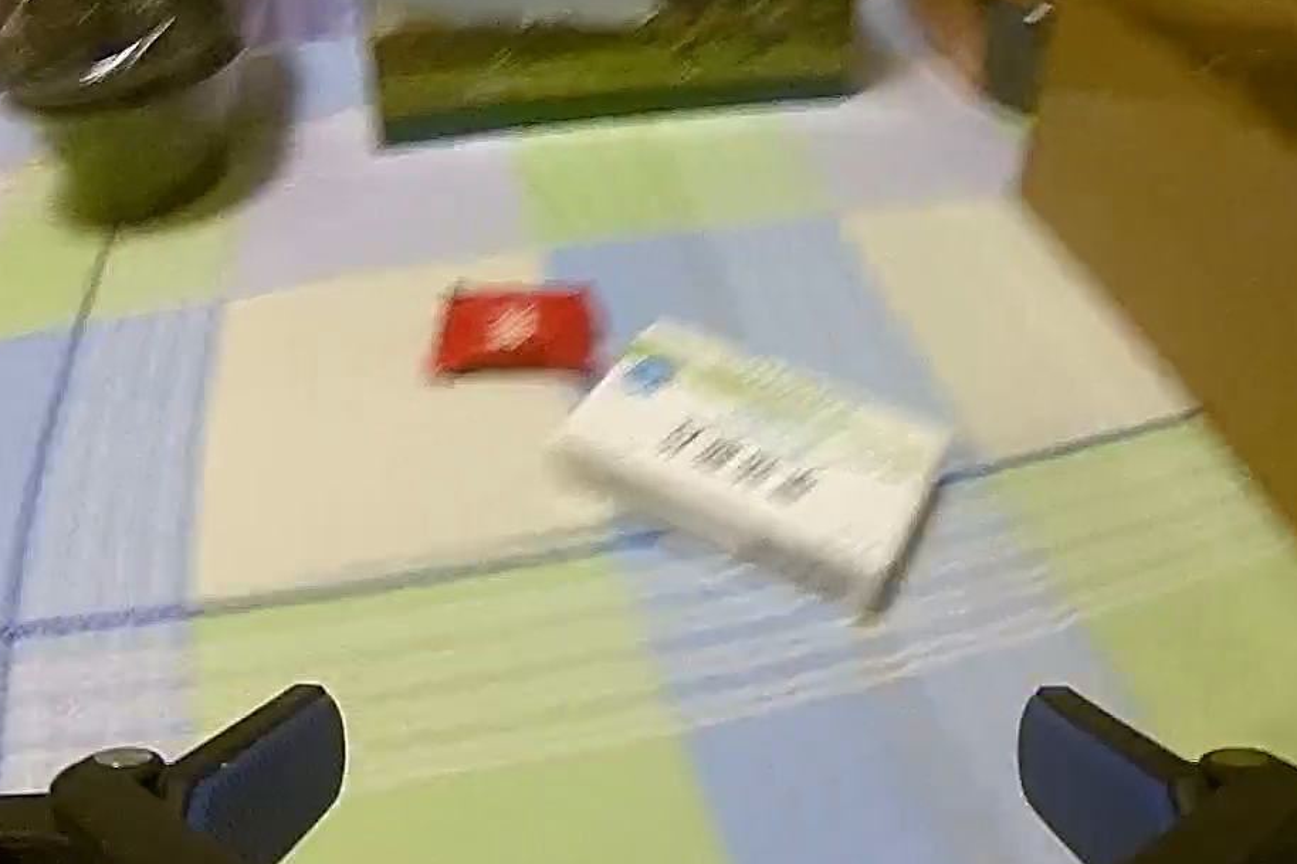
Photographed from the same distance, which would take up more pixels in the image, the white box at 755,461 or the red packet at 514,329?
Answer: The white box
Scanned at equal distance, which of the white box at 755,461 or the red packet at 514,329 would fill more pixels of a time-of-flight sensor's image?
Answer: The white box
